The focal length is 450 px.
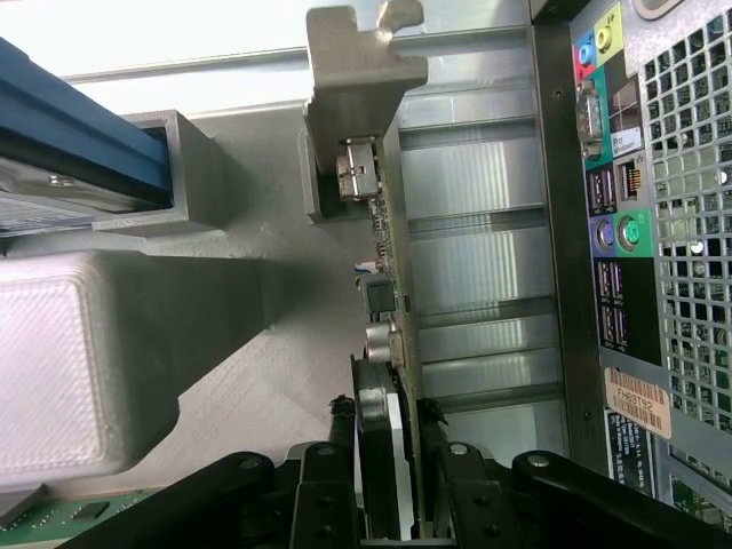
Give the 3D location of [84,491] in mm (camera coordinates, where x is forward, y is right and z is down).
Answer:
(194, -122, 92)

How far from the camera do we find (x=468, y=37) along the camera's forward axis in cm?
19.6

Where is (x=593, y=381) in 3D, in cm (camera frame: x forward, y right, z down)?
(18.6, 9.5, 4.2)

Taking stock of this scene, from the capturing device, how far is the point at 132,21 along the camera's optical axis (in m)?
0.192

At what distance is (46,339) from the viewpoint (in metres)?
0.053

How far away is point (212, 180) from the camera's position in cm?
17.5

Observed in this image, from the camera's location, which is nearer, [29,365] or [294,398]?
[29,365]

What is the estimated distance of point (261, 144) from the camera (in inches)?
7.53

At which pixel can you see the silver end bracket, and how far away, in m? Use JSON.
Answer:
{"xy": [360, 69], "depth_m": 0.088}

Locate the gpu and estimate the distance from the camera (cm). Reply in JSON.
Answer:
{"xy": [387, 286], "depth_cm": 13.0}

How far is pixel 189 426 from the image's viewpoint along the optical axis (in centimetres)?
19.5

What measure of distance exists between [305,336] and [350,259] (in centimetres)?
3.9

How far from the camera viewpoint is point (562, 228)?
18.3 centimetres

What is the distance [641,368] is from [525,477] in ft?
0.298

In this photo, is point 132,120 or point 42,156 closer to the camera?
point 42,156

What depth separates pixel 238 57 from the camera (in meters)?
0.194

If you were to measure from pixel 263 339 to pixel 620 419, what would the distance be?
0.154 metres

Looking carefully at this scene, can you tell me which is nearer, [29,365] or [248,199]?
[29,365]

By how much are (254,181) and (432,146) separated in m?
0.079
